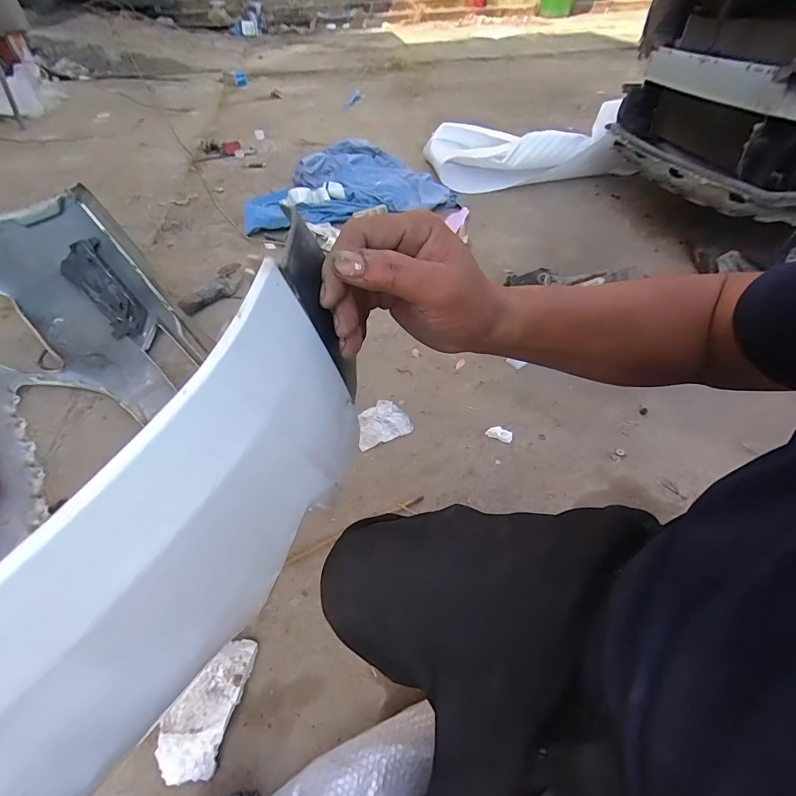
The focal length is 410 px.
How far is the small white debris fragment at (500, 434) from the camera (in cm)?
107.9
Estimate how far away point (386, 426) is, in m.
1.110
